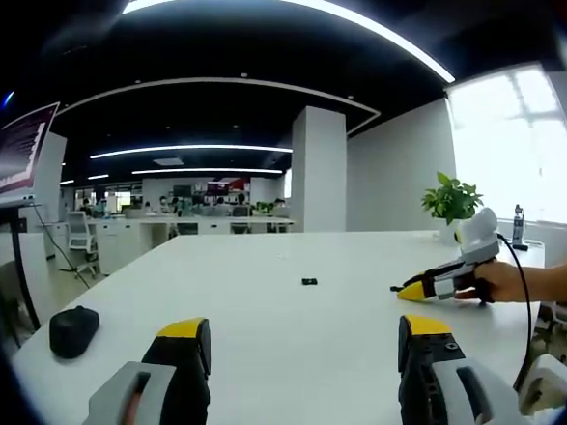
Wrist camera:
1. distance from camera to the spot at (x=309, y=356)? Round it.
15 centimetres.
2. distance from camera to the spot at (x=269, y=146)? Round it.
473 centimetres.
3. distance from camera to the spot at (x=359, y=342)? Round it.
17 centimetres.
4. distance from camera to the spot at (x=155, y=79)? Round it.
210 centimetres.
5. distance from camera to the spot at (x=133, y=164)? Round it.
475 centimetres.
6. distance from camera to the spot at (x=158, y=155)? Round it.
463 centimetres.
